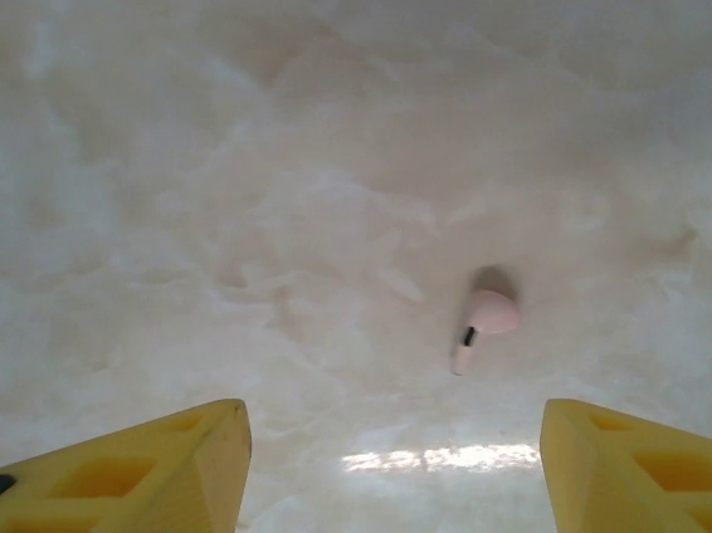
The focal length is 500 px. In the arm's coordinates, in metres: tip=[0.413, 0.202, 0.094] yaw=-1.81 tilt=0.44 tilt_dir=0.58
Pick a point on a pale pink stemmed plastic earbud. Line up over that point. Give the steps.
Pale pink stemmed plastic earbud: at (495, 313)
Going straight down, the gripper lands at: (464, 314)
Error right in the image: about 0.010 m
Error up in the image: about 0.000 m
Image right, in the arm's axes = (cos(yaw), sin(yaw)) = (cos(-1.81), sin(-1.81)) = (-0.237, -0.972)
Image up, in the arm's axes = (-sin(yaw), cos(yaw)) = (0.972, -0.237)
Move = error right * image right + error up * image up = 0.010 * (-0.237, -0.972) + 0.000 * (0.972, -0.237) = (-0.002, -0.010) m
Target = tip + move = (0.413, 0.202) + (-0.002, -0.010) = (0.411, 0.192) m
Length of the move = sqrt((-0.002)^2 + (-0.010)^2) = 0.010 m
Lined up before moving (within 0.02 m)? 0.010 < 0.02, so yes
